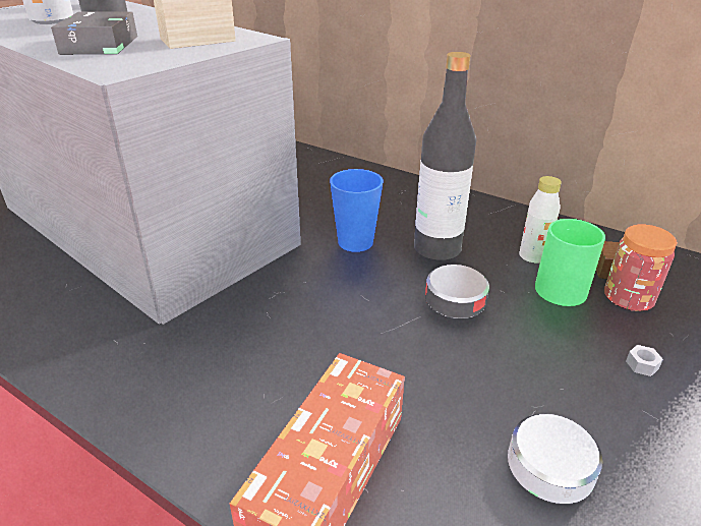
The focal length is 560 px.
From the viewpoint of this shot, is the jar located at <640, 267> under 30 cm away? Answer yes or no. No
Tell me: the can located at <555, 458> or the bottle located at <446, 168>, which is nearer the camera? The closer one is the can.
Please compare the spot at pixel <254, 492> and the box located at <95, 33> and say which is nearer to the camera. The spot at pixel <254, 492> is nearer.
